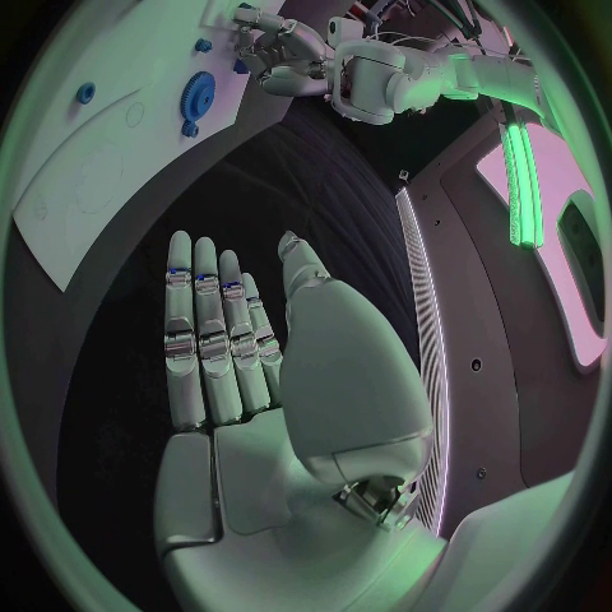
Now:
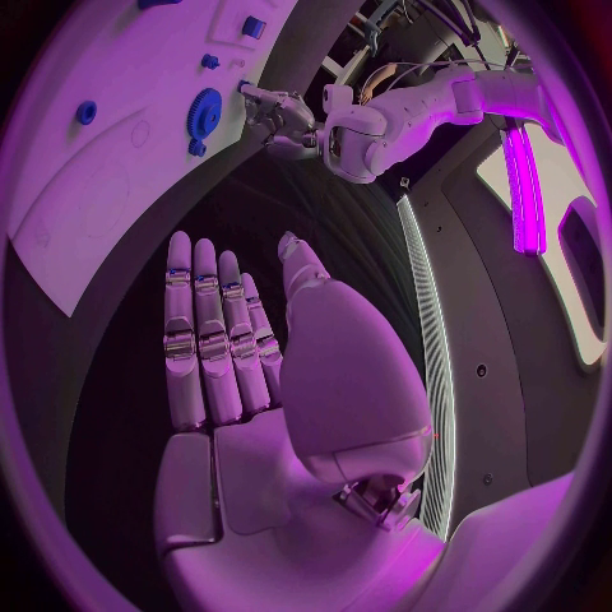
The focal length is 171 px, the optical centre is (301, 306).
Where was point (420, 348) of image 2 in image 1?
[415, 341]
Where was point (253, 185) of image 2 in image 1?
[249, 173]
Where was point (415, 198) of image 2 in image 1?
[413, 191]
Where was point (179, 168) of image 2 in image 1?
[171, 149]
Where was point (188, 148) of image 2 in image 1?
[181, 129]
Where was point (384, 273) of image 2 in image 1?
[381, 265]
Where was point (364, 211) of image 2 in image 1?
[361, 202]
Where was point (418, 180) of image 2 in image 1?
[417, 173]
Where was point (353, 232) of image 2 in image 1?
[350, 223]
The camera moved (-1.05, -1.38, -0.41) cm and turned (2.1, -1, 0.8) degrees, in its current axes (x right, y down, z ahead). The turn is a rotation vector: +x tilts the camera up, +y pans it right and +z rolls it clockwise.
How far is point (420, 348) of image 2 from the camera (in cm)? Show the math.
In image 1: (415, 341)
Lens distortion: too large to triangulate
Estimated depth ≈ 126.2 cm
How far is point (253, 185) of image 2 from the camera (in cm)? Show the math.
In image 1: (249, 173)
Lens distortion: too large to triangulate
Estimated depth ≈ 76.8 cm
